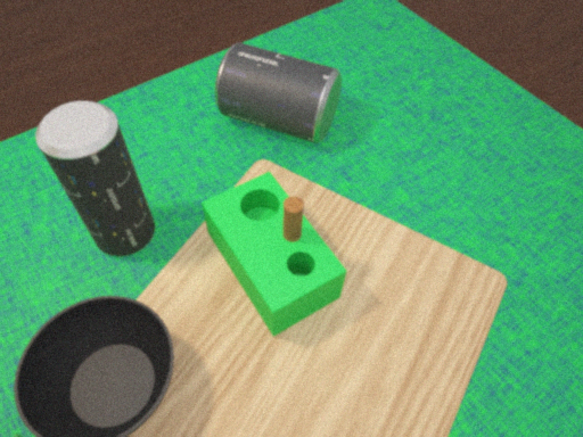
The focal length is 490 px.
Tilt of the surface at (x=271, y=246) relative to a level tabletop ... 0 deg
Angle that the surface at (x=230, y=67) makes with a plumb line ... 60 deg
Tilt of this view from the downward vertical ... 35 deg
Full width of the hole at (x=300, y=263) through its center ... 2.2 cm
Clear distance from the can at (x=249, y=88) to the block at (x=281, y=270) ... 6.9 cm
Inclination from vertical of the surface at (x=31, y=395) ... 21 deg
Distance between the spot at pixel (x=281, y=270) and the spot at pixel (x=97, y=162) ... 14.9 cm
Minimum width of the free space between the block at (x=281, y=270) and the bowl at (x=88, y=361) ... 6.7 cm
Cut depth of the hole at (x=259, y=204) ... 2.6 cm
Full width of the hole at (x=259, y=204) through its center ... 3.2 cm
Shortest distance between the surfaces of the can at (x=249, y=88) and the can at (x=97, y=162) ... 12.3 cm
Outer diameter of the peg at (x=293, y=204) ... 1.5 cm
